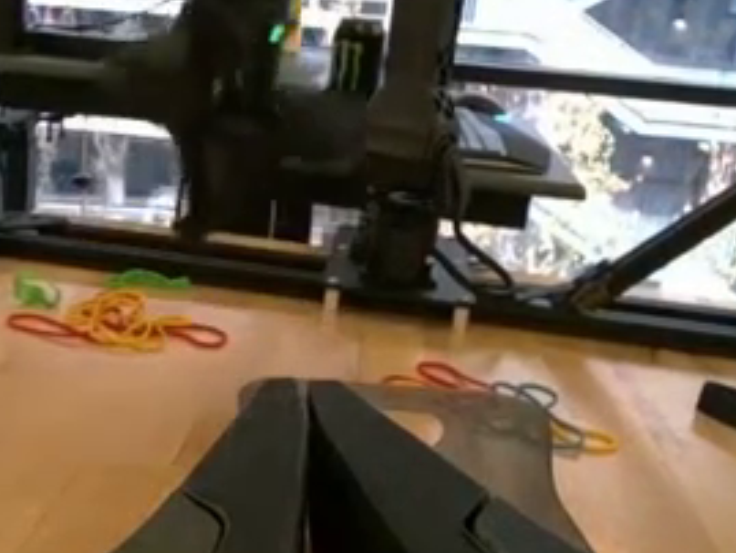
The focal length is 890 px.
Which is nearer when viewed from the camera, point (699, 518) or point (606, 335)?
point (699, 518)

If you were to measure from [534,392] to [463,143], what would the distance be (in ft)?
0.78

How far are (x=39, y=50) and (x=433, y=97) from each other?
639mm

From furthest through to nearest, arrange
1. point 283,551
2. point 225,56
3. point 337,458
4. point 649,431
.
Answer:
point 649,431 → point 225,56 → point 337,458 → point 283,551

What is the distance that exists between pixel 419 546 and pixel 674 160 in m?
2.42

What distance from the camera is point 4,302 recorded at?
65.8 cm

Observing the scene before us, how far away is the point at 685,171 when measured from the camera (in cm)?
236.4

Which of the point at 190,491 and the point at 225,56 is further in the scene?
the point at 225,56

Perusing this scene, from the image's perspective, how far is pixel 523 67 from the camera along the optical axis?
226.1 centimetres

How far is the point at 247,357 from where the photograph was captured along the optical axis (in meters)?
0.63

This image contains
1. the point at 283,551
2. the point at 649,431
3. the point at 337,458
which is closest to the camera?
the point at 283,551

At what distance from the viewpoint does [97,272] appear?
75.4 cm

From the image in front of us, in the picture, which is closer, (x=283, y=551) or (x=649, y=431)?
(x=283, y=551)

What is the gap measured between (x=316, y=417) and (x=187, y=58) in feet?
1.43

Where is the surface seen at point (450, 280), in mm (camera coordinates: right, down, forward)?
(67, 3, 802)

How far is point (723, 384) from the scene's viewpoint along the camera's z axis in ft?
2.19

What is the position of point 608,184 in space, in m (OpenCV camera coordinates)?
(0.581, -0.230, 2.353)

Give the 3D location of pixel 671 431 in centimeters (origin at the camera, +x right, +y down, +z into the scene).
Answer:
(19.1, 10.0, 62.0)

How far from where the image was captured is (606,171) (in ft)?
7.69

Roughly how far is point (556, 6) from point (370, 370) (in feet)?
5.90

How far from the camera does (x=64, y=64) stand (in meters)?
1.07

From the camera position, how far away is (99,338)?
0.62 m

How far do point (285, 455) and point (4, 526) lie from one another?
0.36 metres
